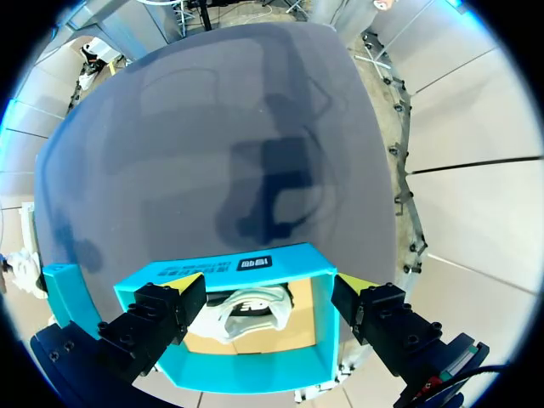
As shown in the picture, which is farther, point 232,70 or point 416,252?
point 416,252

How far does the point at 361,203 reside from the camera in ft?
1.18

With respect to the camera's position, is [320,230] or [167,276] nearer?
[167,276]

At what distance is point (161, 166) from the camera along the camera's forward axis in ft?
1.10

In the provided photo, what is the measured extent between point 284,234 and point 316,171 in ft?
0.47

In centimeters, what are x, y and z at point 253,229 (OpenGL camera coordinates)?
(-3.4, -4.3, -35.1)

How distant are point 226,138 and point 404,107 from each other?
1.69m

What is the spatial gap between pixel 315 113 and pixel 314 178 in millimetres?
147

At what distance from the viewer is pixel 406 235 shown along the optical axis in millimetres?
1171

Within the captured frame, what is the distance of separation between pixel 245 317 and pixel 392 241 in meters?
0.38

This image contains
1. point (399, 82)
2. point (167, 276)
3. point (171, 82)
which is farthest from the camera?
point (399, 82)

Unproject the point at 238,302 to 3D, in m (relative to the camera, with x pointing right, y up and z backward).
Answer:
(-0.053, -0.154, -0.262)

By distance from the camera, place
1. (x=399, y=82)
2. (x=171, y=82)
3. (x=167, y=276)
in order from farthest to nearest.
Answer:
(x=399, y=82)
(x=171, y=82)
(x=167, y=276)

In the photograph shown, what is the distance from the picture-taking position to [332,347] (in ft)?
0.77

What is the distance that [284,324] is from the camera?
0.24 metres

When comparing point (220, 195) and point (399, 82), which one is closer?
point (220, 195)

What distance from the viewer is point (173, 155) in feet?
1.10

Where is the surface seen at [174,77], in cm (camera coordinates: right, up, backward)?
(-24.9, 33.7, -32.4)

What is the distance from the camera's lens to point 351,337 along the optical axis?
14.85 inches

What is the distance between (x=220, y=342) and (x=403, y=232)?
146.6cm

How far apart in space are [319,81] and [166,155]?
39.5 centimetres

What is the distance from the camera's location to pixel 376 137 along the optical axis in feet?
1.17

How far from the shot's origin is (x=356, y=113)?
1.151 feet
